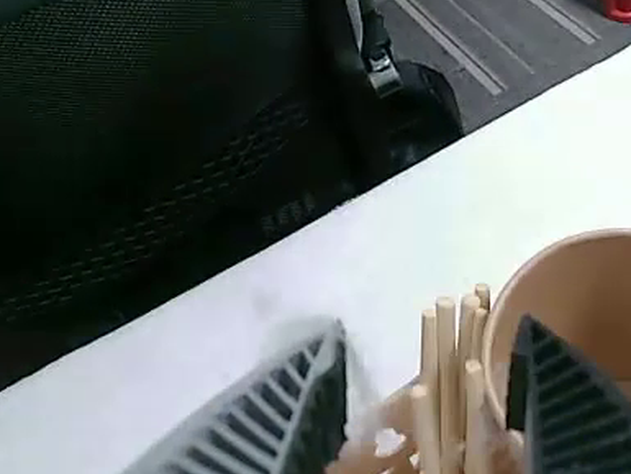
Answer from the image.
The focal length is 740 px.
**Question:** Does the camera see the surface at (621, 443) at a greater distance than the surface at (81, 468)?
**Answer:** no

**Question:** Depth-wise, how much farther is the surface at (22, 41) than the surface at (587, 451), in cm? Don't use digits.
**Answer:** forty-three centimetres

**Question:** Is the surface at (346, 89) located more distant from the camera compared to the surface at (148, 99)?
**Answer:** yes

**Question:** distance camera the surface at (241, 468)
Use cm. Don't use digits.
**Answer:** ten centimetres

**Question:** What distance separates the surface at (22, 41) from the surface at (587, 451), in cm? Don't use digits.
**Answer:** fifty-two centimetres

